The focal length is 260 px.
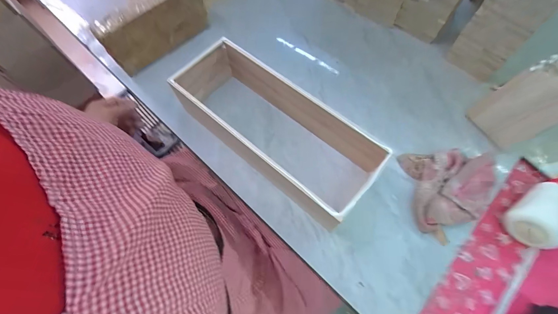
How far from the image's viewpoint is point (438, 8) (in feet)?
1.601

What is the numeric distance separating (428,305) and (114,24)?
657 millimetres

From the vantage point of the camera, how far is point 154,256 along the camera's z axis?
0.258 metres

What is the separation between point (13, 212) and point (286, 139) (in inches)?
14.31

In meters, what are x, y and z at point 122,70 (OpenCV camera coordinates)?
(-0.318, -0.175, 0.532)

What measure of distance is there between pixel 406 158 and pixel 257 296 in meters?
0.330

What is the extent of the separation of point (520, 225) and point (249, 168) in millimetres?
410

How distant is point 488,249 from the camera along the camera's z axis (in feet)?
1.291

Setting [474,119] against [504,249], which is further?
[474,119]

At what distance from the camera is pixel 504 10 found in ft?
1.340

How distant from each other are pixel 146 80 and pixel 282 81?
1.012ft

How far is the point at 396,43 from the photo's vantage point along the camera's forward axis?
53.4 cm

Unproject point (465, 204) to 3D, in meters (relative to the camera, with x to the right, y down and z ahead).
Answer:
(0.276, 0.071, 0.387)

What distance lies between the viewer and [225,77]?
1.622 ft

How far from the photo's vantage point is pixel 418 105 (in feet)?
1.606

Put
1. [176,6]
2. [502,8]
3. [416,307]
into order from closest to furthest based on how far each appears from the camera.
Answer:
[416,307], [502,8], [176,6]

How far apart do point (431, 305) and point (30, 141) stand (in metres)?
0.478

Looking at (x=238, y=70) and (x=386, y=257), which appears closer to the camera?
(x=386, y=257)

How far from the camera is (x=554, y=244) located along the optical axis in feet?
1.160

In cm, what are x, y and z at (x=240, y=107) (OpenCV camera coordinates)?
(-7.2, -9.3, 48.8)

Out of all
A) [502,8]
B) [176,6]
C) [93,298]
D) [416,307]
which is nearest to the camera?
[93,298]

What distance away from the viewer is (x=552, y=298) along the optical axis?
0.364 metres

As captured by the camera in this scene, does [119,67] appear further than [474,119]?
Yes
